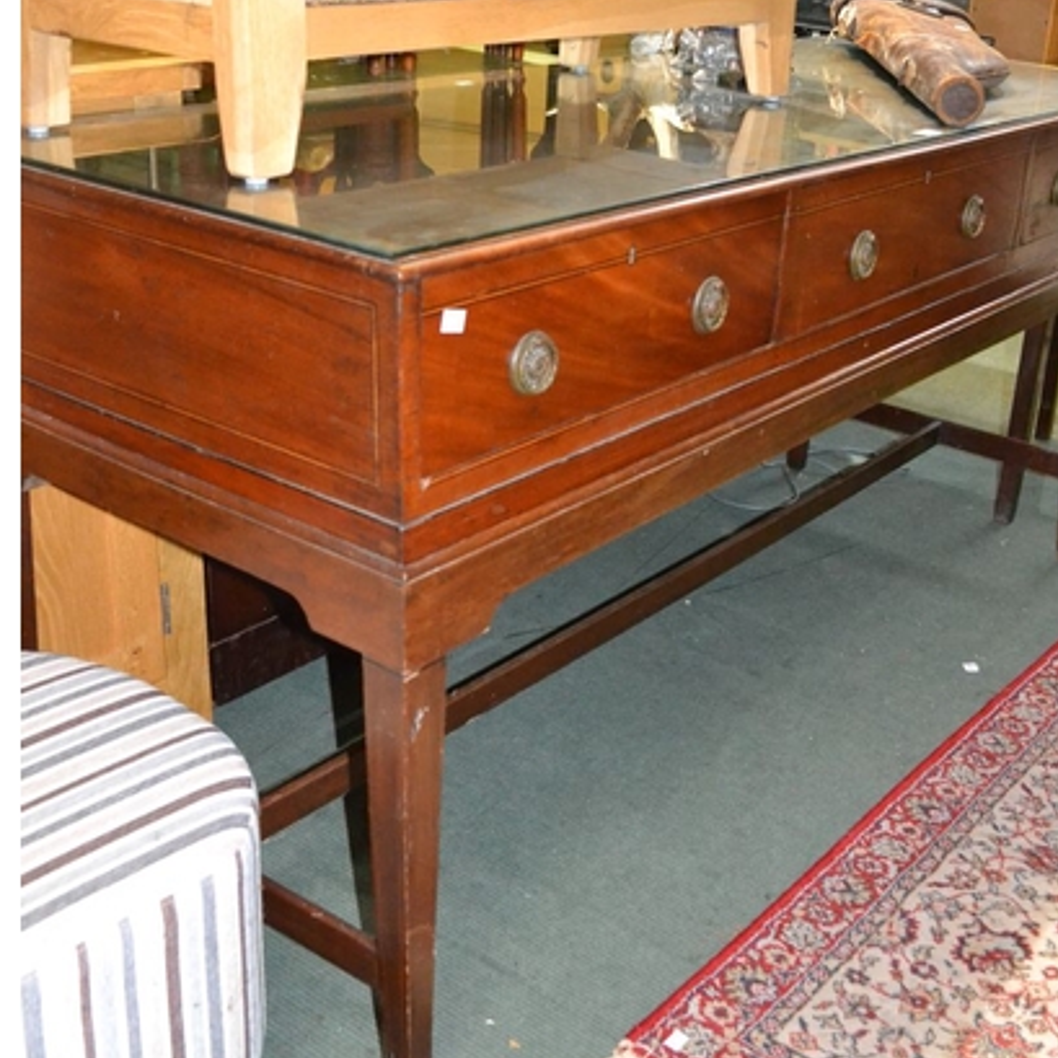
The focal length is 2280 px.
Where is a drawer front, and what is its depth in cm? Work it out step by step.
Location: (588, 334)
Edge pixels: (422, 402), (774, 262)
Apparent span = √((774 − 422)² + (402 − 262)²) = 379 px
Actual span ≈ 44.0 cm
Depth = focal length × actual span ÷ apparent span = 2280 × 44.0 ÷ 379 = 264.7 cm
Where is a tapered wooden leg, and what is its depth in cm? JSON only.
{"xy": [404, 867], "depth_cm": 271.0}
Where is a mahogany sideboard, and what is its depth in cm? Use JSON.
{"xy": [541, 366], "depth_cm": 257.8}
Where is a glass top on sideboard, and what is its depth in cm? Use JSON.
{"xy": [529, 140], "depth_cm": 294.4}
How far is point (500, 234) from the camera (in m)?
2.480
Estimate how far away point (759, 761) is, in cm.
375.2
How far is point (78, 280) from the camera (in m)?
2.652
